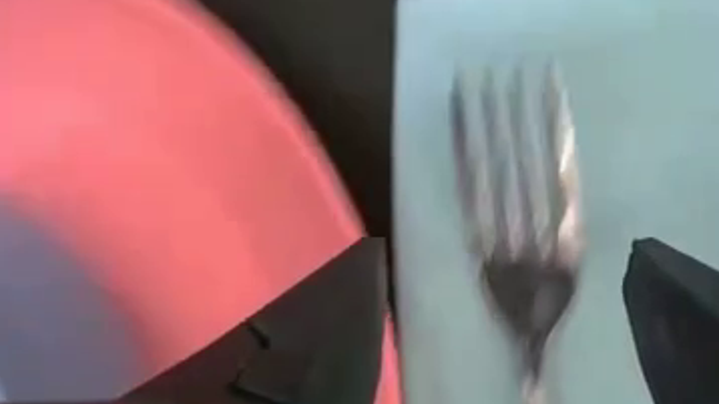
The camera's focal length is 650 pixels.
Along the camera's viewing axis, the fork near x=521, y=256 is 7 inches out.
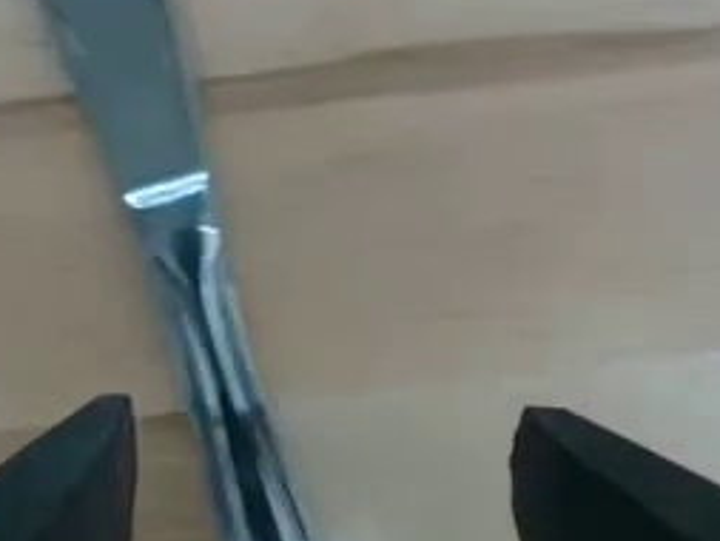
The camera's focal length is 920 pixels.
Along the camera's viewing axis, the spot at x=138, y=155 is 5 inches out.
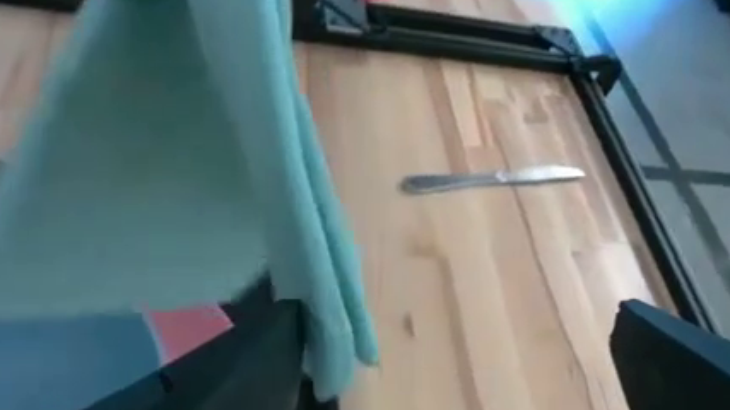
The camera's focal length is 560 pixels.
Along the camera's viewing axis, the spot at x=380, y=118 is 24 inches out.
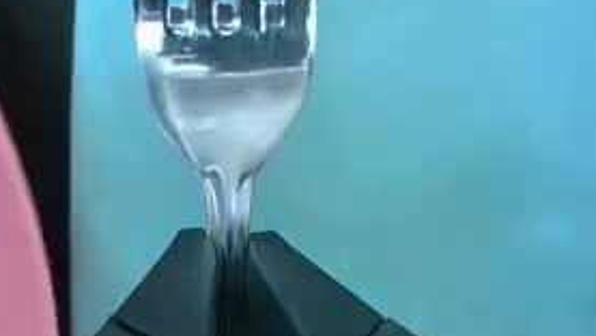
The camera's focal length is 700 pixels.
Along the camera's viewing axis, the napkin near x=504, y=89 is 5 inches out.
